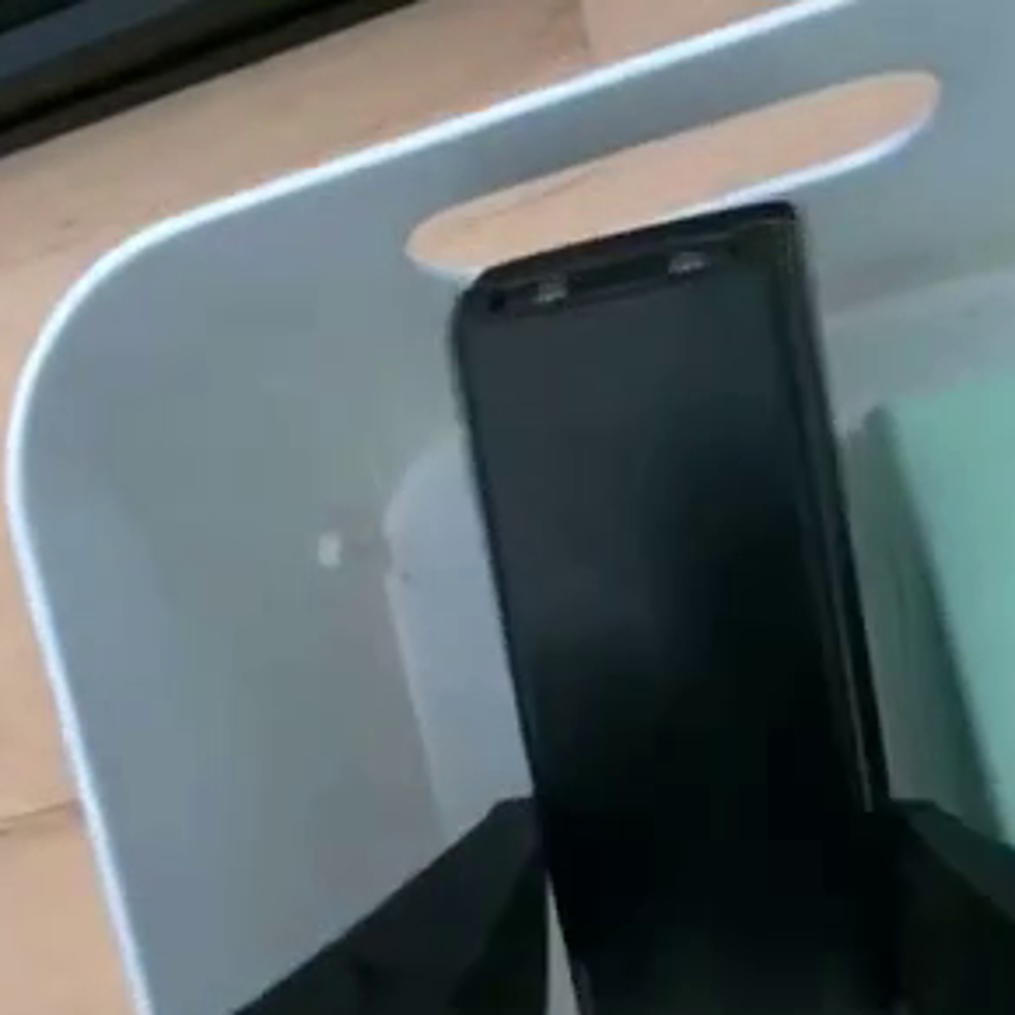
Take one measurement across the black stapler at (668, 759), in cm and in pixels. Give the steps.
Physical span ≈ 2.9 cm
Opposite edges: (535, 781), (873, 726)
Span in pixels = sqrt((873 - 535)^2 + (781 - 726)^2) = 342 px
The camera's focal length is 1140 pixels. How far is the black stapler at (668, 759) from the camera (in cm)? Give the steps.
Distance from the camera = focal length * physical span / span in pixels = 1140 * 2.9 / 342 = 9.7 cm
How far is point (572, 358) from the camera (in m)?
0.093
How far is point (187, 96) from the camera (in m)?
0.193
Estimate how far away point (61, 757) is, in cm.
19.9
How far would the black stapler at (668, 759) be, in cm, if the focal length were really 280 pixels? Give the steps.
Distance from the camera = focal length * physical span / span in pixels = 280 * 2.9 / 342 = 2.4 cm
